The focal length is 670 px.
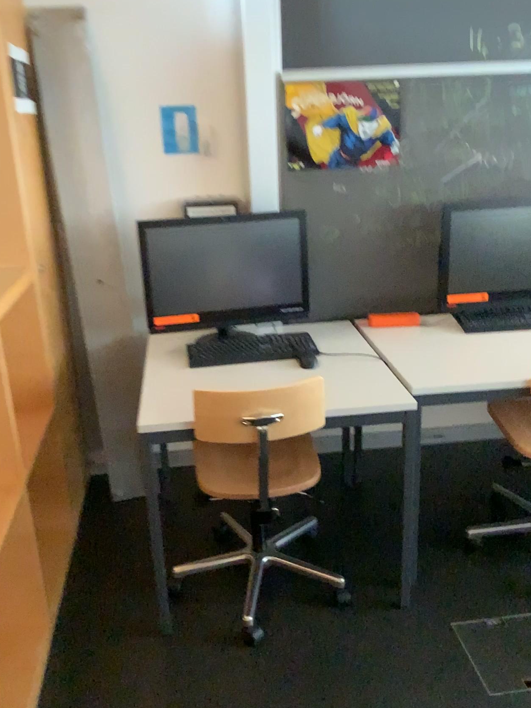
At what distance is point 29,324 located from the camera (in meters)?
2.29

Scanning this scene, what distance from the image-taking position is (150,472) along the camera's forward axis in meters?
2.29

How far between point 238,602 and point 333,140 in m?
1.67

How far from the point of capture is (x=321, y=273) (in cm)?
263

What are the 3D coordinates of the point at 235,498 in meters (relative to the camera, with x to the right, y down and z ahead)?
(-0.09, 0.45, 2.11)

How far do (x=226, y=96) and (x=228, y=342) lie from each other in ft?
3.23

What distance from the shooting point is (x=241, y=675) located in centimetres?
196

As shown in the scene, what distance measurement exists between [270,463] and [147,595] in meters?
0.66

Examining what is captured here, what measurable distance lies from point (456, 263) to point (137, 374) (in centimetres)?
130

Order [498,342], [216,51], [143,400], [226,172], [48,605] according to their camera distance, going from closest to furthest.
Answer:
[143,400], [48,605], [498,342], [216,51], [226,172]

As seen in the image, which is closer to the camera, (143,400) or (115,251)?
(143,400)

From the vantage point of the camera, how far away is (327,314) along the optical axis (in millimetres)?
2675

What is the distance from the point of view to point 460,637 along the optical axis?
2077mm

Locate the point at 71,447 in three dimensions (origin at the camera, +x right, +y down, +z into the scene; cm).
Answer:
(-77, 37, 266)

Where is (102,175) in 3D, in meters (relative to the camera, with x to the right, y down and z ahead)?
(-0.63, -0.69, 2.57)

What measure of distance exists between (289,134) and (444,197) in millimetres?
656

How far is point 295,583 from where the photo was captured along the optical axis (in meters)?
2.28

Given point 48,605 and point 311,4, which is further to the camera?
point 311,4

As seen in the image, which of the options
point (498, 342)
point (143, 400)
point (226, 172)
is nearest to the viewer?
point (143, 400)

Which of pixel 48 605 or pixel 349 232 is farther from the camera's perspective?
pixel 349 232

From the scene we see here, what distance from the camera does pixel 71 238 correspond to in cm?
258

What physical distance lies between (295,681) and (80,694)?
609mm

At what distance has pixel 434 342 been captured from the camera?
241 centimetres
